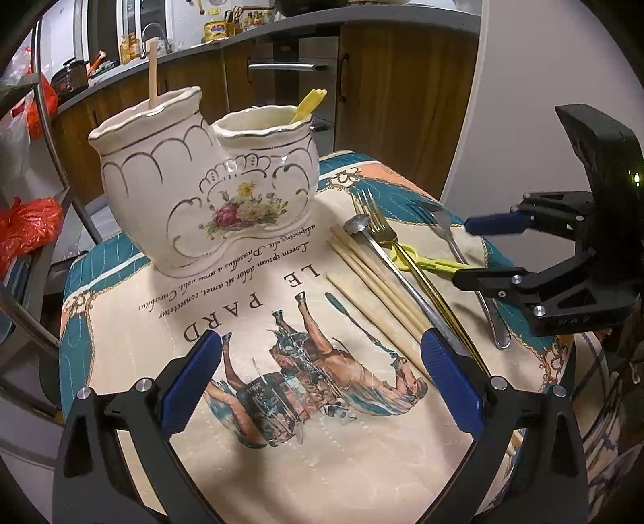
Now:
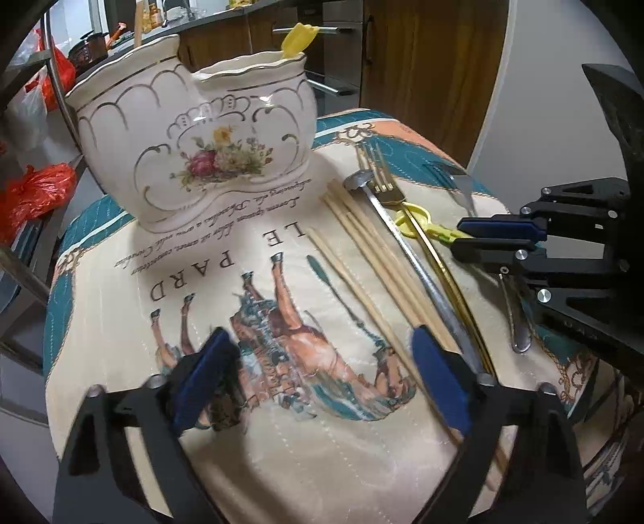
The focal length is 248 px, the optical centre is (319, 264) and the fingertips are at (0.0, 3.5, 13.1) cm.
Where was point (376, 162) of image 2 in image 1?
[369, 206]
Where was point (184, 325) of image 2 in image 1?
[227, 361]
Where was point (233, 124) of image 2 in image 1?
[255, 180]
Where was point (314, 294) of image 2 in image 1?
[337, 323]
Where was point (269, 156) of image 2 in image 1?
[284, 208]
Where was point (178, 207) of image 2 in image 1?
[202, 254]
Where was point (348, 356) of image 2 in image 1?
[372, 369]
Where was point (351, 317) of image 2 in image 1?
[369, 338]
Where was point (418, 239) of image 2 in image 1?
[412, 271]
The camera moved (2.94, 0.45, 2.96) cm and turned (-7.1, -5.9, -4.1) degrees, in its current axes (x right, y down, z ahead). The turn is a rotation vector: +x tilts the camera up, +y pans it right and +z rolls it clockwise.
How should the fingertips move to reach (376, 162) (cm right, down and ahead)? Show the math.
In image 1: (369, 206)
Lens distortion: too large to triangulate
Depth by eye ≈ 20.2 cm
Right of the camera ≈ 5.0 cm
Down from the camera ≈ -9.1 cm
From the fingertips = (right, down, depth) − fingertips = (5.0, -9.1, 20.2) − (0.0, 3.5, 13.1) = (5.0, -12.6, 7.1) cm
Between the fingers? no
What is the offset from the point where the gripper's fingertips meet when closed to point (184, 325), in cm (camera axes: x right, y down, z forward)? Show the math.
In image 1: (227, 361)
Lens distortion: too large to triangulate
Depth by eye ≈ 12.1 cm
Right of the camera ≈ -7.6 cm
Down from the camera ≈ 3.4 cm
From the fingertips = (right, down, depth) − fingertips = (-7.6, 3.4, 12.1) − (0.0, 3.5, 13.1) = (-7.6, -0.1, -1.0) cm
Between the fingers? no
